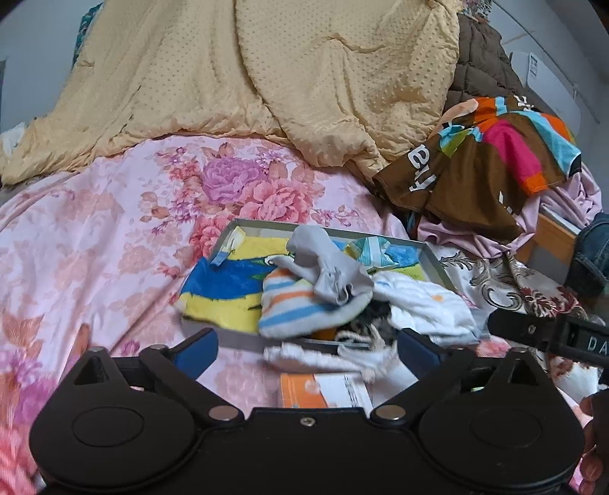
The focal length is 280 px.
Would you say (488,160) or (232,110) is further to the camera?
(232,110)

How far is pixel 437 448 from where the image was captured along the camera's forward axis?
4.5 cm

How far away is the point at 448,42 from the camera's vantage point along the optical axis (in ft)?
1.679

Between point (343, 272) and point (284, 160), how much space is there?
1.260 ft

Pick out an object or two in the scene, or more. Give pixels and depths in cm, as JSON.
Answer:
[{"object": "heaped soft cloths", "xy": [316, 289], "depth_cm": 26.9}]

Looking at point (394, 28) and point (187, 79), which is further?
point (394, 28)

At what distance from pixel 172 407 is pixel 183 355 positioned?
0.053m

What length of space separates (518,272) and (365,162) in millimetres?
389

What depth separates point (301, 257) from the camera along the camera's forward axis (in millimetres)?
338

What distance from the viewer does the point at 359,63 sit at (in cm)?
71.9

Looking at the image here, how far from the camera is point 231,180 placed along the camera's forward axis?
0.532 meters

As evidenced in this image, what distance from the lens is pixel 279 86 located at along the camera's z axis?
2.077 ft

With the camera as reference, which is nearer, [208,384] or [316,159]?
[208,384]

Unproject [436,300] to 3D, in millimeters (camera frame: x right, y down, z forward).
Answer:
(136, 39, 283)

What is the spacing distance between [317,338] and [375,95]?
2.315ft

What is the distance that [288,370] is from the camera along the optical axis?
9.75 inches

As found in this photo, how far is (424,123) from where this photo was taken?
59.8 cm

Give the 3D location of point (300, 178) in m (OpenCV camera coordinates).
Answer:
(-0.018, -0.179, 0.582)
